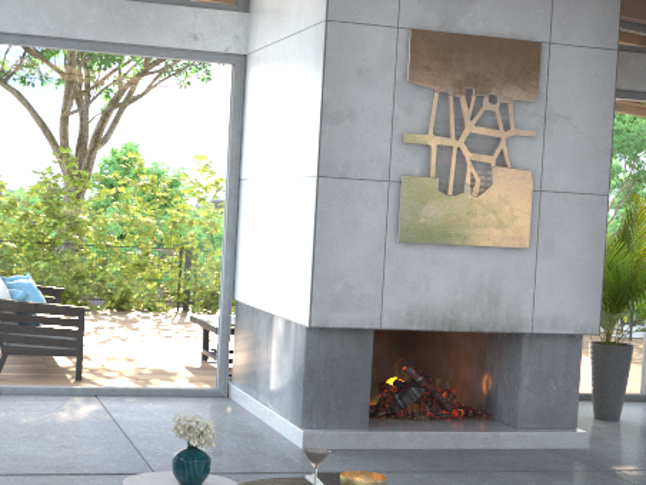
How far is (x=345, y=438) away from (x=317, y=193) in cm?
156

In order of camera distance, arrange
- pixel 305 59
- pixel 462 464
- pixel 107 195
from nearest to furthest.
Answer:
1. pixel 462 464
2. pixel 305 59
3. pixel 107 195

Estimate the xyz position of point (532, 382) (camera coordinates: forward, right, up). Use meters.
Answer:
(8.54, 1.41, -0.95)

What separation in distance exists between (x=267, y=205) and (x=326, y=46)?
1555mm

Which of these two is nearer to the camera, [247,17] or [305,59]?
[305,59]

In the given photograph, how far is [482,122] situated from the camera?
8181 millimetres

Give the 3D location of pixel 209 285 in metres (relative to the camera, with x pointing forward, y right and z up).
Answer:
(9.93, -0.89, -0.34)

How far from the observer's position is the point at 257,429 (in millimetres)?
8552

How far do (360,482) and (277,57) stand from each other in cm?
494

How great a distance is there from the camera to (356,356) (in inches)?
322

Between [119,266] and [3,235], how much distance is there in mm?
893

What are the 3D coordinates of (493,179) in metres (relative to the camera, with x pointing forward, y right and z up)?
(8.21, 1.11, 0.41)

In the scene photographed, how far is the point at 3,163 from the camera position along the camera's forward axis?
9438 mm

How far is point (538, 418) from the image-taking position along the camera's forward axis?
8.56 meters

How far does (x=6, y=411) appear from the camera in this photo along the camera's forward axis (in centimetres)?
873

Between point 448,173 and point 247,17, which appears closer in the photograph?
point 448,173

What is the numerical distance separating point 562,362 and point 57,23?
4.43 m

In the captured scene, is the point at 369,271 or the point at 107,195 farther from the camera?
the point at 107,195

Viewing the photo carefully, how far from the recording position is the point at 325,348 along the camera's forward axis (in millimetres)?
8105

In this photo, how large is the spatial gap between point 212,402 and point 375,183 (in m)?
2.54

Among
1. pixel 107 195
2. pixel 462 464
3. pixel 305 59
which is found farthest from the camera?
pixel 107 195

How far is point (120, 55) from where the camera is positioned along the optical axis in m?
9.66

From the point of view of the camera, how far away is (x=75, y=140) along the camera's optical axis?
31.5 ft
